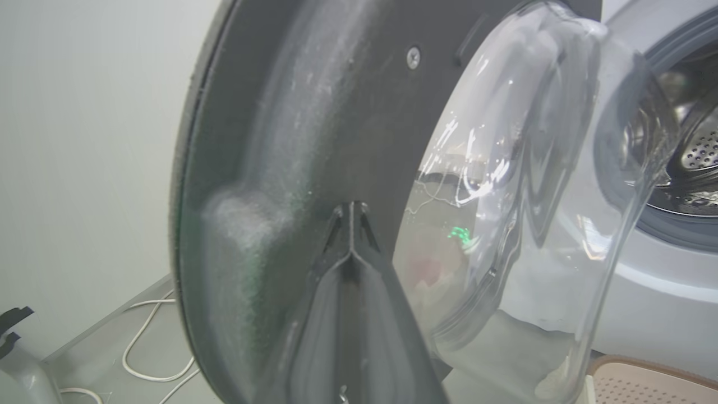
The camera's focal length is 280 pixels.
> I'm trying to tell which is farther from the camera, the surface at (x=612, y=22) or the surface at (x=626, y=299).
surface at (x=626, y=299)
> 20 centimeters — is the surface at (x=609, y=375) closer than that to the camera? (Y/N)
N.
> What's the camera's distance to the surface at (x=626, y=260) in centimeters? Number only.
44.1
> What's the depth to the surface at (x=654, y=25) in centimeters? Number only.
31.0
